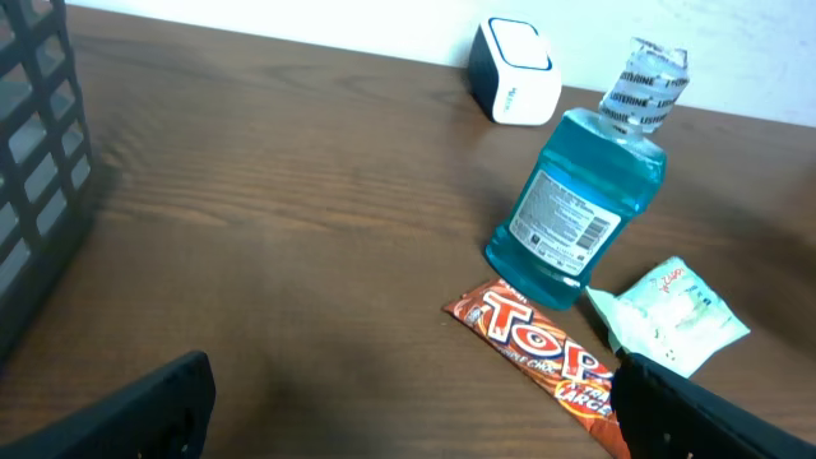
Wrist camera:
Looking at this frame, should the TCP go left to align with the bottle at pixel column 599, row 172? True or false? false
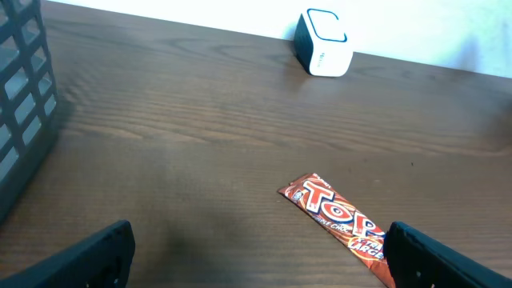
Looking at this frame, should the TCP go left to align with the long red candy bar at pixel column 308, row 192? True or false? false
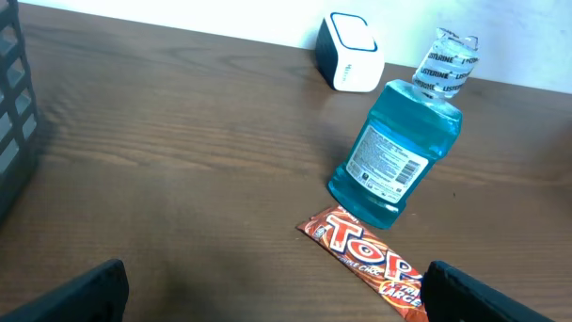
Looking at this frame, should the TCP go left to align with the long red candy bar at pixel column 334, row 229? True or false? false
